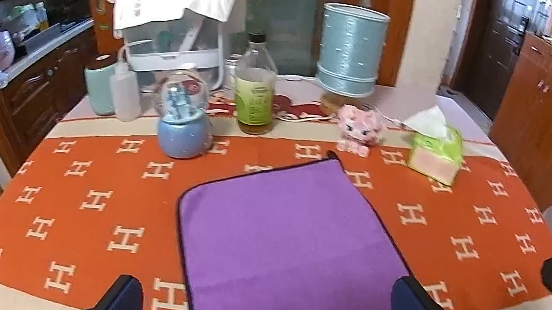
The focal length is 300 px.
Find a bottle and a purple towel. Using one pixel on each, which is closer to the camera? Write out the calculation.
Bottle: pixel (256, 69), depth ≈ 48.6 cm
Purple towel: pixel (290, 262), depth ≈ 37.4 cm
Comparison: 37.4 < 48.6
Closer: purple towel
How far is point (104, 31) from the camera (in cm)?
72.7
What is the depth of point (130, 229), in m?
0.402
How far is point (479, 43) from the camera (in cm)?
230.4
